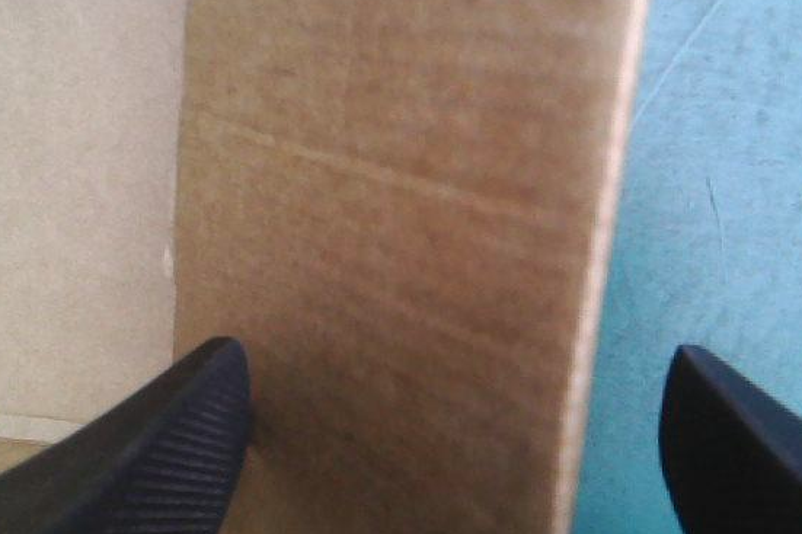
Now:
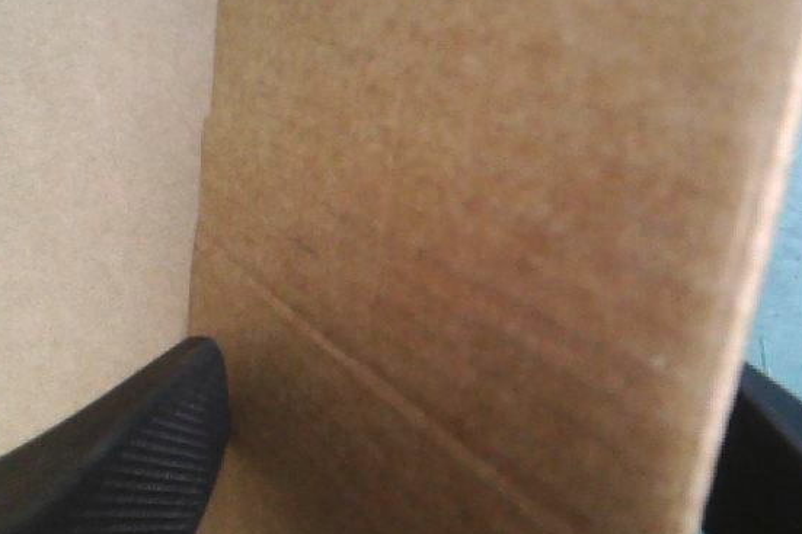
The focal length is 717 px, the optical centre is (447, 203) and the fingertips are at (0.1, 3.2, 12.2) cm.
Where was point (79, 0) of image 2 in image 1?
out of view
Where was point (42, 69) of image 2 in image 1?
out of view
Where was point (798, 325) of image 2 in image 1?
[740, 162]
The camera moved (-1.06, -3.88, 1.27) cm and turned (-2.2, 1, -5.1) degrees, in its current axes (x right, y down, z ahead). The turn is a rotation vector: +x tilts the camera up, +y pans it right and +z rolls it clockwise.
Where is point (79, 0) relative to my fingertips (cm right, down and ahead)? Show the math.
Same point in image 1: out of view, so can't triangulate
Depth by eye: about 16.7 cm
Right of the camera = (x - centre x) * depth / focal length = (79 - 447) * 16.7 / 717 = -8.6 cm
Down from the camera = (y - centre y) * depth / focal length = (0 - 203) * 16.7 / 717 = -4.7 cm
Offset = (right, down, depth) - fingertips = (-8.6, -4.7, 16.7) - (0.1, 3.2, 12.2) = (-8.7, -7.9, 4.5) cm
Would closing now pinch that exact spot? no
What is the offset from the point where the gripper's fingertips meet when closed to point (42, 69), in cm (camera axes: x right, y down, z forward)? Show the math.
Same point in image 1: out of view, so can't triangulate
Depth by eye: about 17.0 cm
Right of the camera = (x - centre x) * depth / focal length = (42 - 447) * 17.0 / 717 = -9.6 cm
Down from the camera = (y - centre y) * depth / focal length = (69 - 203) * 17.0 / 717 = -3.2 cm
Offset = (right, down, depth) - fingertips = (-9.6, -3.2, 17.0) - (0.1, 3.2, 12.2) = (-9.7, -6.4, 4.8) cm
Would closing now pinch that exact spot? no
